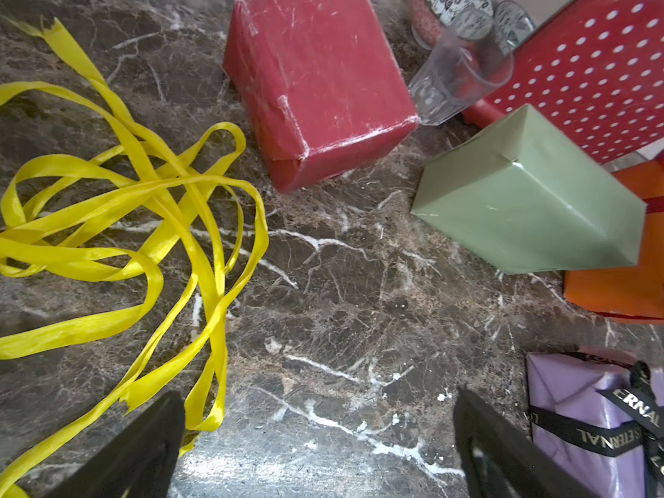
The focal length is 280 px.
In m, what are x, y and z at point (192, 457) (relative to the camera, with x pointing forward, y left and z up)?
(0.219, 0.113, -0.157)

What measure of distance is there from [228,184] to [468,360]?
327mm

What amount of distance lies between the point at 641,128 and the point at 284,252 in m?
0.47

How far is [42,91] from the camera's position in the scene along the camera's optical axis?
0.704 ft

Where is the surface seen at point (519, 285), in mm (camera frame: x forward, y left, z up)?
(398, -256, -47)

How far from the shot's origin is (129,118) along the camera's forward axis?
0.750 ft

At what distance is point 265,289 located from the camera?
0.26 meters

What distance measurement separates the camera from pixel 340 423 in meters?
0.27

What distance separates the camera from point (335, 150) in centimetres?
22.8

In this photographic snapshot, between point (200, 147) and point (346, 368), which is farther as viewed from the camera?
point (346, 368)

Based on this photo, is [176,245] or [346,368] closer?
[176,245]

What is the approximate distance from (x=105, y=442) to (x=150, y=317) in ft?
0.29

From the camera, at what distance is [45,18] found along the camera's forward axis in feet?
0.73

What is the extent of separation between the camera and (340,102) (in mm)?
233

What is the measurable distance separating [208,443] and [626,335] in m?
0.63

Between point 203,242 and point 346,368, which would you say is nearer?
point 203,242

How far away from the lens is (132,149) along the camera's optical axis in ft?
0.72

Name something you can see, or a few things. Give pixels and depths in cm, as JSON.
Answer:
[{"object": "yellow ribbons", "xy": [52, 335], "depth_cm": 19.2}]
